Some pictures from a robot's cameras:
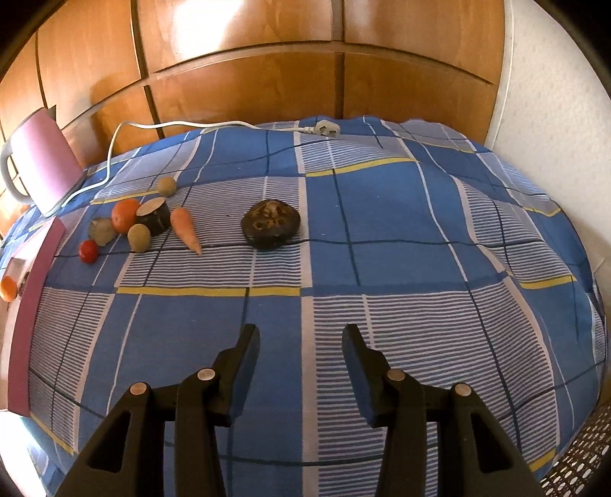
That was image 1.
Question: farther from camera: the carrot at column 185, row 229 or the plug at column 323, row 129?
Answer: The plug.

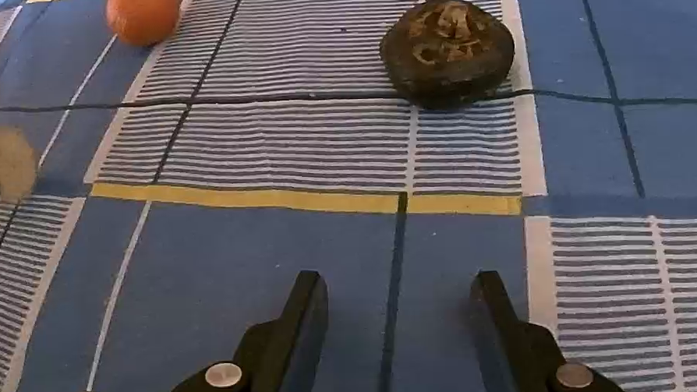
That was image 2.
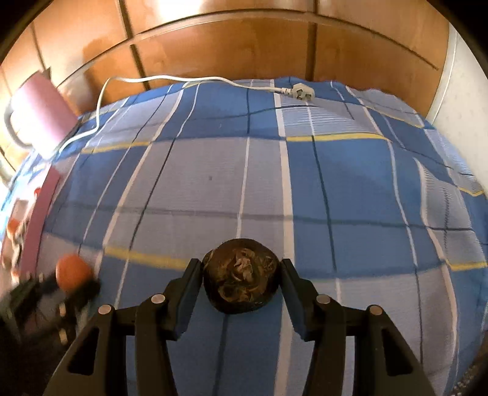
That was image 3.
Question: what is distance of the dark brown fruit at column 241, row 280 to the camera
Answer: 95 mm.

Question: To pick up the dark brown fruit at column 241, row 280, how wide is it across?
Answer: 44 mm.

